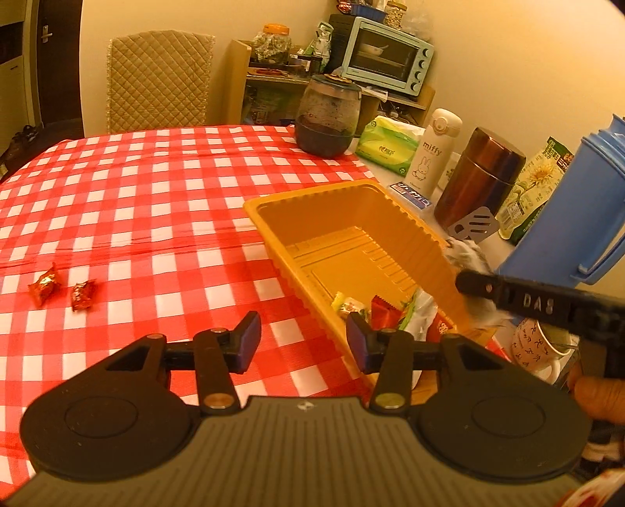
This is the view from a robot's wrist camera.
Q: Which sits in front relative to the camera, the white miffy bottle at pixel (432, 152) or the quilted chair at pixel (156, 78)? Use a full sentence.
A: Comparing the white miffy bottle at pixel (432, 152) with the quilted chair at pixel (156, 78), the nearer to the camera is the white miffy bottle.
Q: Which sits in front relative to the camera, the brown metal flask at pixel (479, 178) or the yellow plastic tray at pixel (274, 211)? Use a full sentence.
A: Comparing the brown metal flask at pixel (479, 178) with the yellow plastic tray at pixel (274, 211), the nearer to the camera is the yellow plastic tray.
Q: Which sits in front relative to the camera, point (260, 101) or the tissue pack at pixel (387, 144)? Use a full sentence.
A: Comparing point (260, 101) with the tissue pack at pixel (387, 144), the nearer to the camera is the tissue pack at pixel (387, 144).
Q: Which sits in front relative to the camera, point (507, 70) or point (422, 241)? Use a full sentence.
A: Comparing point (507, 70) with point (422, 241), the nearer to the camera is point (422, 241).
